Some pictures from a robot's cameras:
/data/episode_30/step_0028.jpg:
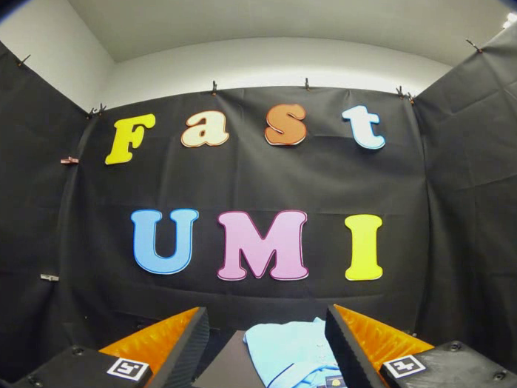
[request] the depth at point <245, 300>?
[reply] 853 millimetres.
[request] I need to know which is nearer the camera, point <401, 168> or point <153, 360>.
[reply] That would be point <153, 360>.
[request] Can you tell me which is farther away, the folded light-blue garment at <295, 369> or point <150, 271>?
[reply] Probably point <150, 271>.
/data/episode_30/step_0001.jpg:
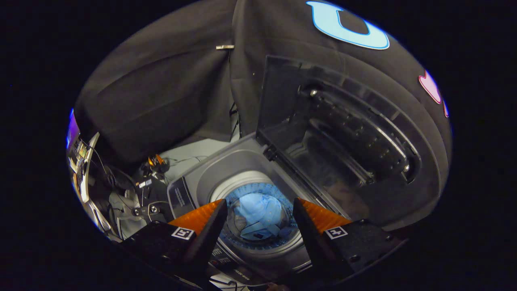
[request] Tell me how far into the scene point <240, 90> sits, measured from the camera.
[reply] Estimated at 733 millimetres.
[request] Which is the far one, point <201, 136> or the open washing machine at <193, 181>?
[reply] Probably point <201, 136>.
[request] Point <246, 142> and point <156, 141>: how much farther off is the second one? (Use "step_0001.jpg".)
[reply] Point <156, 141> is farther by 462 millimetres.
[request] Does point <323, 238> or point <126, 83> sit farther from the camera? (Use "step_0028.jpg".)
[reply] Point <126, 83> is further away.
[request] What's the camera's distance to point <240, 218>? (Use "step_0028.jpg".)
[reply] Roughly 976 millimetres.
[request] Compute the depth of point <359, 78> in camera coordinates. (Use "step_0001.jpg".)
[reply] Close to 281 millimetres.
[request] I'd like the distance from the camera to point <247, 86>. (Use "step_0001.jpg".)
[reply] Roughly 716 millimetres.
